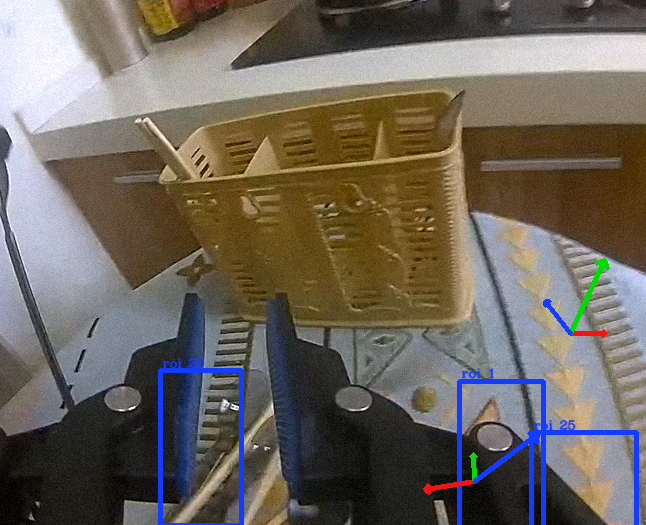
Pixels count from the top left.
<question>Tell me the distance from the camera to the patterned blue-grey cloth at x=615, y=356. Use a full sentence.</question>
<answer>The patterned blue-grey cloth at x=615, y=356 appears at a camera distance of 263 mm.</answer>
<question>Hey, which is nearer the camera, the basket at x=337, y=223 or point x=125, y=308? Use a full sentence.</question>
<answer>Comparing the basket at x=337, y=223 and point x=125, y=308, the smaller distance from the camera belongs to the basket at x=337, y=223.</answer>
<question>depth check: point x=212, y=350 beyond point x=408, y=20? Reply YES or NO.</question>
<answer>NO.</answer>
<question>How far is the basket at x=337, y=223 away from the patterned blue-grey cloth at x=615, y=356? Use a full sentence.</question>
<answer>The distance separating the basket at x=337, y=223 and the patterned blue-grey cloth at x=615, y=356 is roughly 212 mm.</answer>
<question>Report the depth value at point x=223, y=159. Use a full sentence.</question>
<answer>Along the camera's viewing axis, point x=223, y=159 is 336 mm out.</answer>
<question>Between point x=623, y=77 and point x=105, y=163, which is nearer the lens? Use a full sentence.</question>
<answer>The nearer to the camera, of point x=105, y=163 and point x=623, y=77, is point x=623, y=77.</answer>
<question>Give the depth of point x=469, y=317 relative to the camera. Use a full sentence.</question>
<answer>In camera coordinates, point x=469, y=317 has a depth of 323 mm.</answer>
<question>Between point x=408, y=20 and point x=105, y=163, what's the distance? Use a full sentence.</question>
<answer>In the real scene, point x=408, y=20 and point x=105, y=163 are separated by 452 mm, point to point.</answer>
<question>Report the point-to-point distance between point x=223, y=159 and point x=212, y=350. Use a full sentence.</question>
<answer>Point x=212, y=350 lies at a distance from point x=223, y=159 of about 154 mm.</answer>
